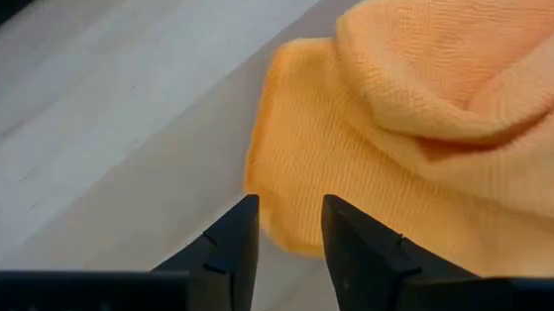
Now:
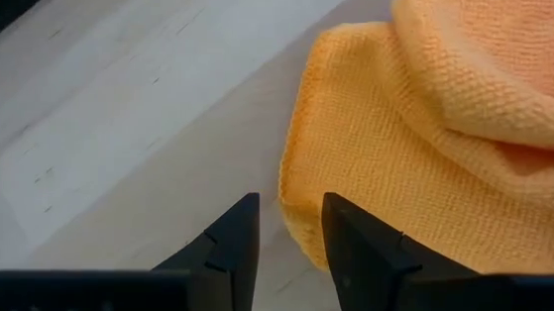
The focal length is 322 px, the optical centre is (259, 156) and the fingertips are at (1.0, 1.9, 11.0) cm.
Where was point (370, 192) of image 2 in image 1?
[322, 181]
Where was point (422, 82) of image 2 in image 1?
[357, 89]
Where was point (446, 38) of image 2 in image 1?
[374, 53]
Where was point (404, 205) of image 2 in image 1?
[351, 188]
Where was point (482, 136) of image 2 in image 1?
[404, 132]
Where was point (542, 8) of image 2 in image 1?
[450, 30]
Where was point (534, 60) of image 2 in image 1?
[444, 72]
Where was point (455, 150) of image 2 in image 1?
[385, 143]
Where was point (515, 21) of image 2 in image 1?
[430, 40]
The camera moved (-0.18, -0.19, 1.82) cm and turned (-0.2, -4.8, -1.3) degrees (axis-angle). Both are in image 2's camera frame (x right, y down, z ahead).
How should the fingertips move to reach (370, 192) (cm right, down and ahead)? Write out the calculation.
Match in image 1: (322, 181)
Lens distortion: small
With the camera's turn undone = (322, 181) rotated by (0.2, 4.8, 1.3) degrees = (350, 182)
Disparity in x = 350 - 370 = -20 px
Pixels from centre = 350 - 259 = 91 px
Depth = (focal length * move right - pixels from centre * move ahead) / disparity = (322 * (-0.18) - 91 * 1.82) / (-20) = (-57.96 - 165.62) / (-20) = -223.58 / (-20) = 11.2 cm
Right of the camera = (x - centre x) * depth / focal length = (370 - 259) * 11.2 / 322 = 3.9 cm
Down from the camera = (y - centre y) * depth / focal length = (192 - 156) * 11.2 / 322 = 1.3 cm
Offset = (right, down, depth) - fingertips = (3.9, 1.3, 11.2) - (1.0, 1.9, 11.0) = (2.9, -0.6, 0.2) cm
If I closed now, would that point be between the fingertips? maybe
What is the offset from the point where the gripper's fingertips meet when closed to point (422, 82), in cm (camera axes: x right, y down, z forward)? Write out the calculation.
Match in image 1: (357, 89)
Lens distortion: small
With the camera's turn undone = (357, 89) rotated by (0.2, 4.8, 1.3) degrees = (389, 88)
Disparity in x = 389 - 422 = -33 px
Pixels from centre = 389 - 259 = 130 px
Depth = (focal length * move right - pixels from centre * move ahead) / disparity = (322 * (-0.18) - 130 * 1.82) / (-33) = (-57.96 - 236.6) / (-33) = -294.56 / (-33) = 8.9 cm
Right of the camera = (x - centre x) * depth / focal length = (422 - 259) * 8.9 / 322 = 4.5 cm
Down from the camera = (y - centre y) * depth / focal length = (82 - 156) * 8.9 / 322 = -2.0 cm
Offset = (right, down, depth) - fingertips = (4.5, -2.0, 8.9) - (1.0, 1.9, 11.0) = (3.5, -3.9, -2.1) cm
If I closed now, would that point be between the fingertips? no
